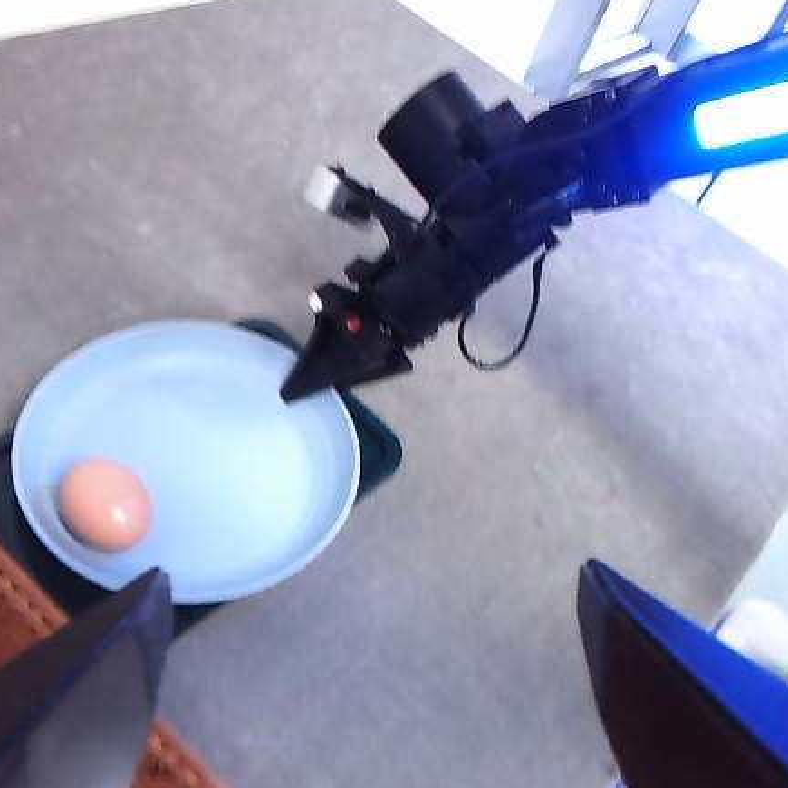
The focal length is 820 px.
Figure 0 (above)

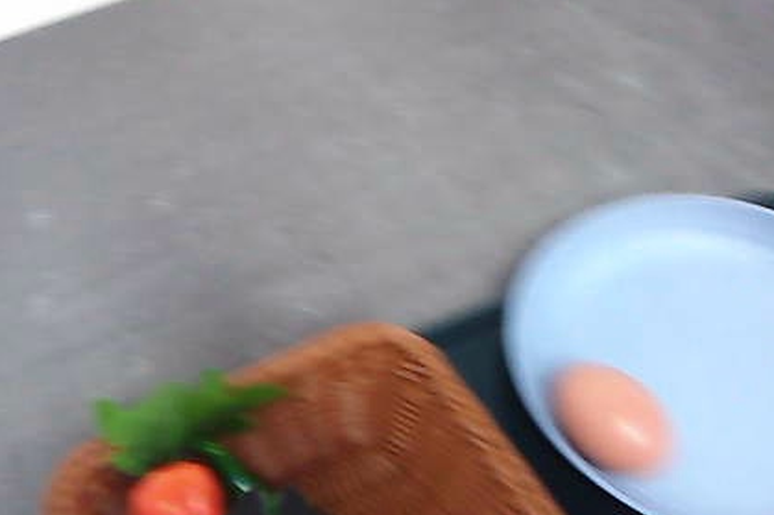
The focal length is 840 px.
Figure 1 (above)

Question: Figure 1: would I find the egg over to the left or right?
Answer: right

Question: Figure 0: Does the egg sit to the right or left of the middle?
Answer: left

